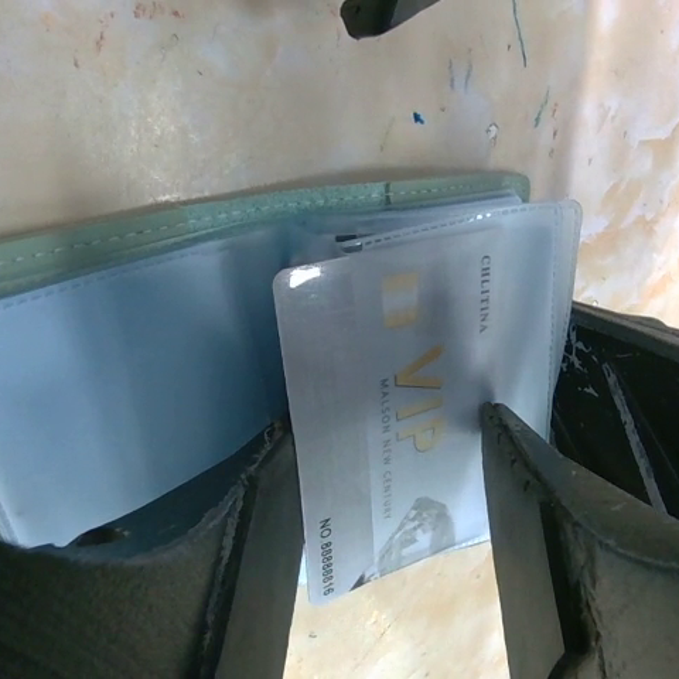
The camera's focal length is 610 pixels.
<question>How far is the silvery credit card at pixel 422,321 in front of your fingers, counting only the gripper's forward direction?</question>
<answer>0.7 cm.</answer>
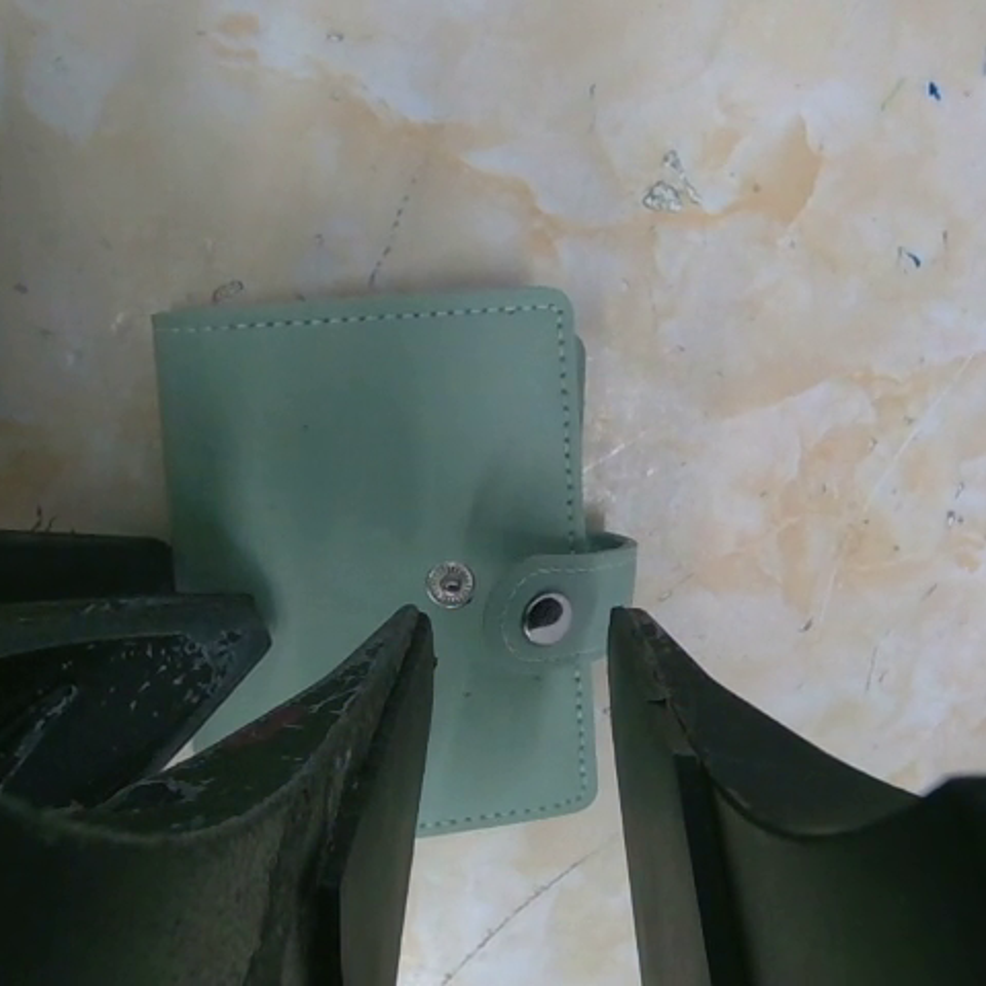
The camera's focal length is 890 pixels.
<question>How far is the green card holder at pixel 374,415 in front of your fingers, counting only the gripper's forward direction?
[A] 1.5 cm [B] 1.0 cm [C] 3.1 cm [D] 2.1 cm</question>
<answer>C</answer>
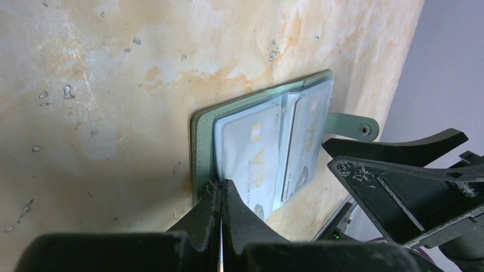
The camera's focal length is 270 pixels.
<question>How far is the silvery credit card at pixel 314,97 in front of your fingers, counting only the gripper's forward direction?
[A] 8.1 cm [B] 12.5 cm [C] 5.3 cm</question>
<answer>A</answer>
